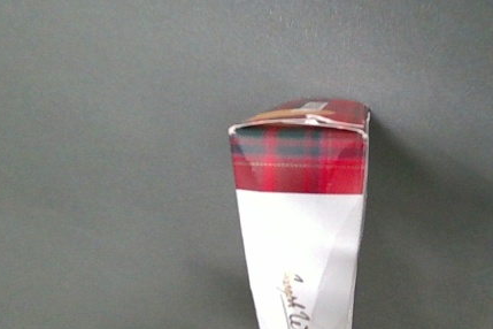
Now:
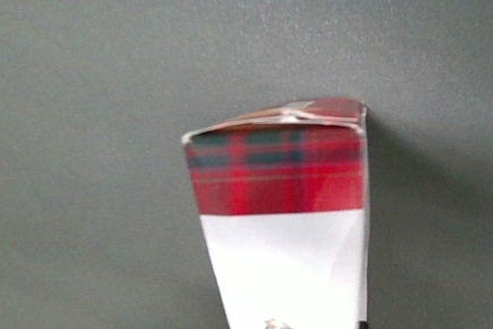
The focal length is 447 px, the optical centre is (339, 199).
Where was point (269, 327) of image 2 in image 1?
[285, 277]
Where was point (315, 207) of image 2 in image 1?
[327, 190]
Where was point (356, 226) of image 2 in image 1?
[357, 207]
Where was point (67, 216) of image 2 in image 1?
[100, 181]
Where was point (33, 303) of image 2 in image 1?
[63, 255]
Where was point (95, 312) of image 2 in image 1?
[117, 267]
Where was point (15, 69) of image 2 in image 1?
[67, 49]
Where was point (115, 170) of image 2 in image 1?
[146, 145]
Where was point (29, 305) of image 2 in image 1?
[59, 256]
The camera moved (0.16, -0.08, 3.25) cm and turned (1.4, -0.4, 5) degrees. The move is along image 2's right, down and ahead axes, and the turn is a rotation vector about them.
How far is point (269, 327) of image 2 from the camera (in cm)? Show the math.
Match in image 1: (285, 277)
Lens distortion: small
With the camera's turn undone = (285, 277) rotated by (-1.4, 0.4, -5) degrees = (295, 293)
Parallax in y = 293 - 327 = -34 px
Pixels from centre = 293 - 199 = 94 px
Depth = (focal length * move down - pixels from centre * move ahead) / parallax = (447 * (-0.08) - 94 * 3.25) / (-34) = (-35.76 - 305.5) / (-34) = -341.26 / (-34) = 10.0 cm
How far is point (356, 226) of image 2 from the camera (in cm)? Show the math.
Match in image 1: (357, 207)
Lens distortion: small
With the camera's turn undone = (357, 207) rotated by (-1.4, 0.4, -5) degrees = (361, 216)
Parallax in y = 216 - 226 = -10 px
Pixels from centre = 216 - 199 = 17 px
Depth = (focal length * move down - pixels from centre * move ahead) / parallax = (447 * (-0.08) - 17 * 3.25) / (-10) = (-35.76 - 55.25) / (-10) = -91.01 / (-10) = 9.1 cm
